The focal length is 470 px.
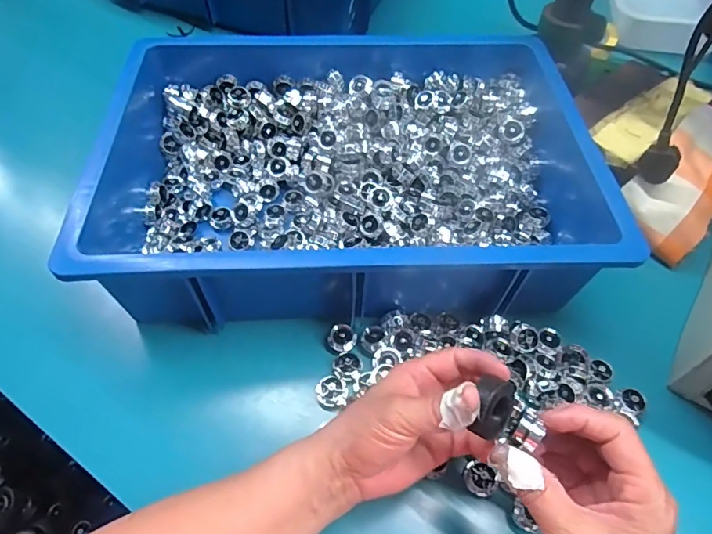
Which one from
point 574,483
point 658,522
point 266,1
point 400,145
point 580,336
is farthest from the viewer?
point 266,1

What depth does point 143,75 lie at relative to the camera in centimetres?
51.8

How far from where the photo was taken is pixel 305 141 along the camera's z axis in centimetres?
52.9

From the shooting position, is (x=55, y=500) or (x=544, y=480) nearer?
(x=544, y=480)

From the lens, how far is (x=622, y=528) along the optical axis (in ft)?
0.810

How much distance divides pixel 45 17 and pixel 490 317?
951mm

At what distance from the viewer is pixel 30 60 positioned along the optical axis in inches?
33.95

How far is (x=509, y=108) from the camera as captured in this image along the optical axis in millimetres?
523

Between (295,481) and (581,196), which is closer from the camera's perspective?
(295,481)

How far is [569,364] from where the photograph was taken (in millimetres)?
407

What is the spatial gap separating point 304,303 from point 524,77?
366 mm

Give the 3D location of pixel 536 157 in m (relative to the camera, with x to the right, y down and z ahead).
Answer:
(0.199, -0.121, 0.522)

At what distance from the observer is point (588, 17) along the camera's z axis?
0.565 m

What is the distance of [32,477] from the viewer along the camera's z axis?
578 mm

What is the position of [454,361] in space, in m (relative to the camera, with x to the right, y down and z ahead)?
(0.069, 0.066, 0.329)

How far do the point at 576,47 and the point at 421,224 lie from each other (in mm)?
333

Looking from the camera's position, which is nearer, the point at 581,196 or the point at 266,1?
the point at 581,196

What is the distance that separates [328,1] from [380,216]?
363 mm

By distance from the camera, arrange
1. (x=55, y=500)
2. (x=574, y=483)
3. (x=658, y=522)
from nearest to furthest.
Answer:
1. (x=658, y=522)
2. (x=574, y=483)
3. (x=55, y=500)

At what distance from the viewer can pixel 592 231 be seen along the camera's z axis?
454 mm

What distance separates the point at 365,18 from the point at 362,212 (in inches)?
15.95

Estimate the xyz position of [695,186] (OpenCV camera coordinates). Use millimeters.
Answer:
(347, -82, 484)

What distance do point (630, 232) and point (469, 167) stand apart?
0.191 m
